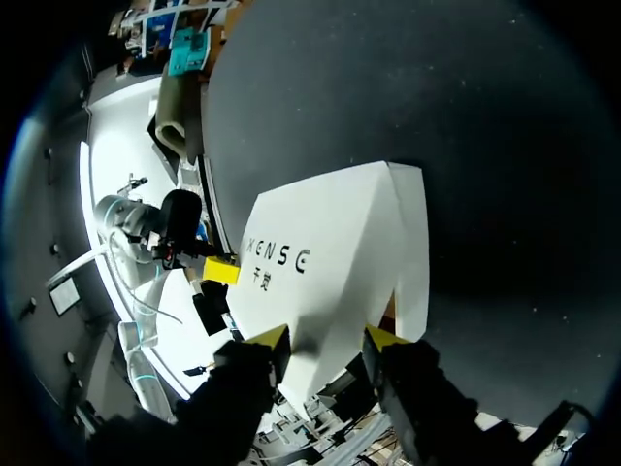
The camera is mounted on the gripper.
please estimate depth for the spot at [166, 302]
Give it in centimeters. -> approximately 228.0 cm
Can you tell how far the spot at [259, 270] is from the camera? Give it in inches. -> approximately 7.2 in
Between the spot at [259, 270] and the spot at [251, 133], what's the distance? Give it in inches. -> approximately 10.1 in
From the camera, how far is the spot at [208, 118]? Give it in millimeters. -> approximately 548 mm
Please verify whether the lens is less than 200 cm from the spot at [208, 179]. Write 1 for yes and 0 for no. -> 1
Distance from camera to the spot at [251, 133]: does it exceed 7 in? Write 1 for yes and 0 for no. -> 1
